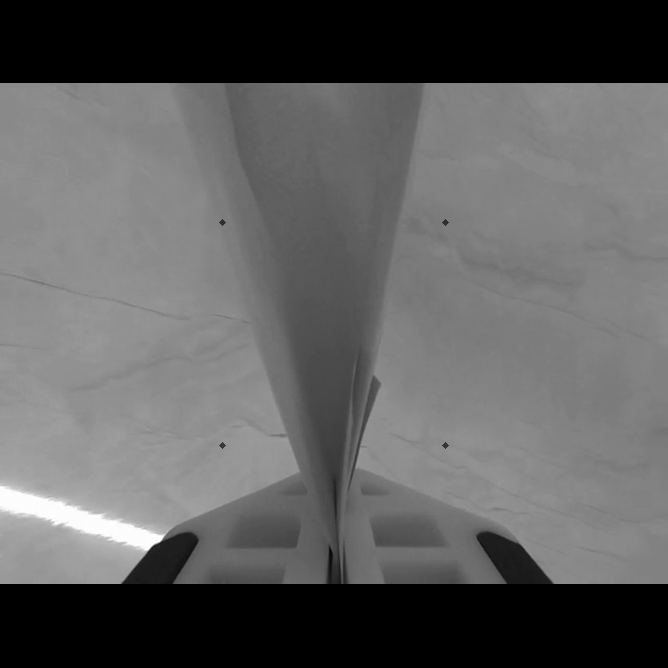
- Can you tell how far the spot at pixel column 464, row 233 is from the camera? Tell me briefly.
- The spot at pixel column 464, row 233 sits about 0.231 m away.
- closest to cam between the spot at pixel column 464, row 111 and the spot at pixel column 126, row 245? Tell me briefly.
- The spot at pixel column 126, row 245, I think.
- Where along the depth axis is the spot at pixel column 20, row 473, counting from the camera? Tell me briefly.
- It's roughly 0.173 m from the lens.
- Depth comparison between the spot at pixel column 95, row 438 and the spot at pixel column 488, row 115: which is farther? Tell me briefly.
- The spot at pixel column 488, row 115.
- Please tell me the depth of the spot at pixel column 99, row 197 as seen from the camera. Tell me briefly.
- Estimated at 0.178 m.
